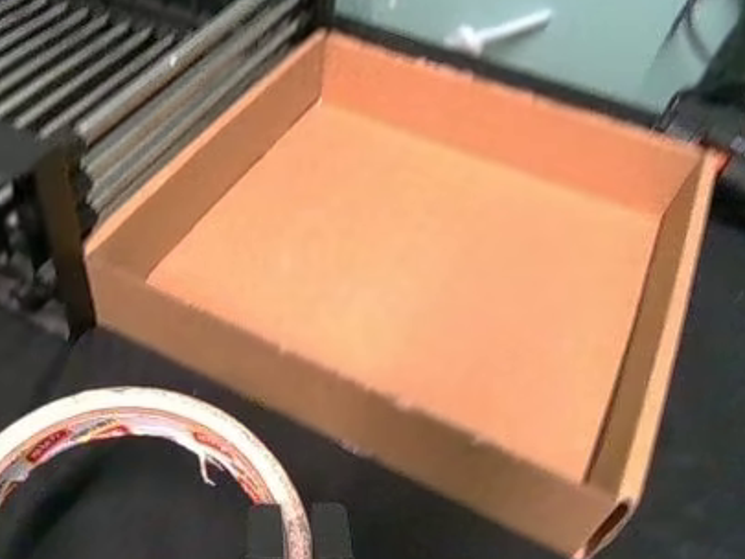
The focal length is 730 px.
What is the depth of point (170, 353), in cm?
27.5
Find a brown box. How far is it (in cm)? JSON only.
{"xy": [433, 260], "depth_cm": 32.6}
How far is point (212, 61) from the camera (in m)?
0.314
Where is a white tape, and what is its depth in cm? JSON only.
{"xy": [116, 412], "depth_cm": 19.3}
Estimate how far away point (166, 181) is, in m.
0.295
